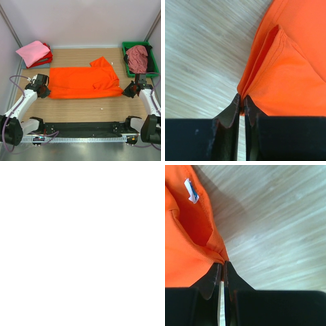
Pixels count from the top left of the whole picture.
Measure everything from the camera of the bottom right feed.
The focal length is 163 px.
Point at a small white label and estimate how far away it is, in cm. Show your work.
Location: (190, 190)
Opposite edges: (185, 181), (196, 202)
Span in the image = √((196 - 185)² + (202 - 181)²) = 24 px
Actual span ≈ 2.7 cm
Distance from the camera = focal length × actual span / span in the image = 163 × 2.7 / 24 = 18.3 cm
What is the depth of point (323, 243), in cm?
16.7
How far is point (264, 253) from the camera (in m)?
0.20
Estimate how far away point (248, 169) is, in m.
0.16
